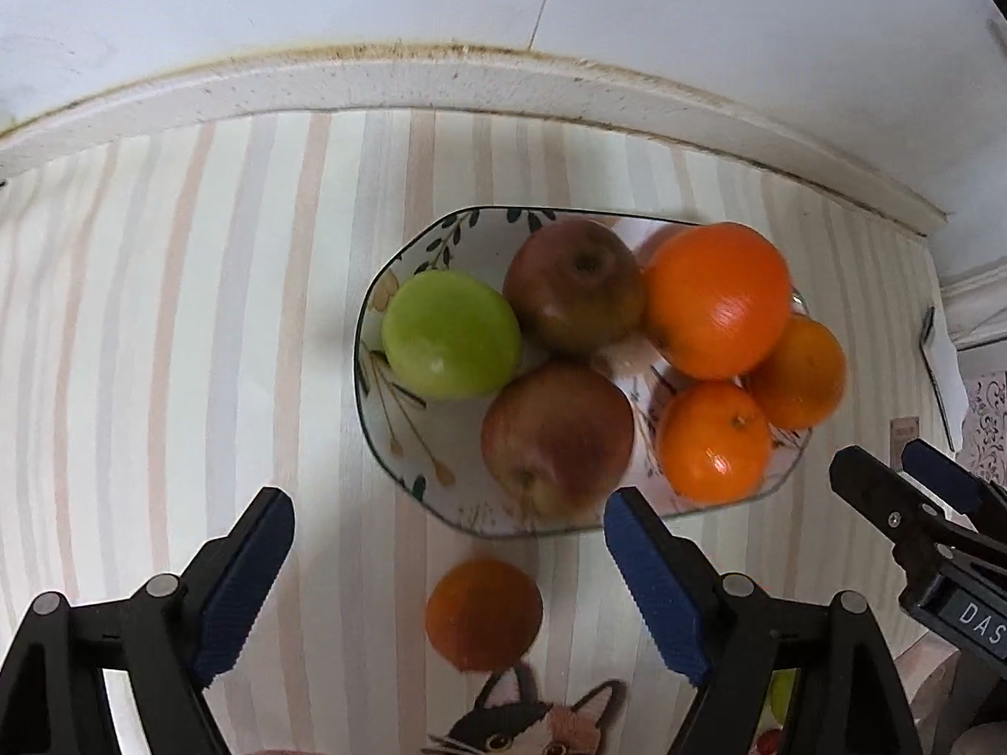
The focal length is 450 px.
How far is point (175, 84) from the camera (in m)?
0.200
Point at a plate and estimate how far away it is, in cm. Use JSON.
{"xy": [425, 444], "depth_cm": 20.9}
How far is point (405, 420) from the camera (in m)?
0.207
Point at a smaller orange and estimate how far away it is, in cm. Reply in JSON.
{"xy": [482, 617], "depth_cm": 16.7}
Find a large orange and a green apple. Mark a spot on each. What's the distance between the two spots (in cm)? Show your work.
Large orange: at (716, 283), depth ≈ 16.9 cm
Green apple: at (449, 330), depth ≈ 17.3 cm
Offset in the image plane ≈ 11.8 cm
Depth offset = 17.3 - 16.9 = 0.4 cm
Total distance = √(offset in the image plane² + depth offset²) = √(11.8² + 0.4²) = 11.8 cm
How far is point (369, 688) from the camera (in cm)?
20.1
